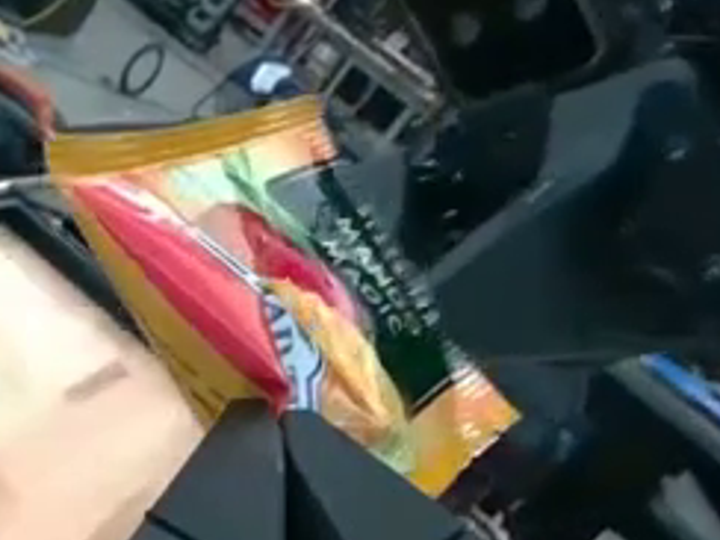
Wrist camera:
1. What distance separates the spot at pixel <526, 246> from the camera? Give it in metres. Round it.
0.18
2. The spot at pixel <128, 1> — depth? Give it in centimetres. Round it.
510
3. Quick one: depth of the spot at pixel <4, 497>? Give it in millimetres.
440
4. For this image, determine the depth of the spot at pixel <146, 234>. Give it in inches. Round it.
5
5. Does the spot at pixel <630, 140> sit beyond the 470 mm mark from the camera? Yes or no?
no
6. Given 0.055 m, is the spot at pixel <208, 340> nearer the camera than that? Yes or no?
no
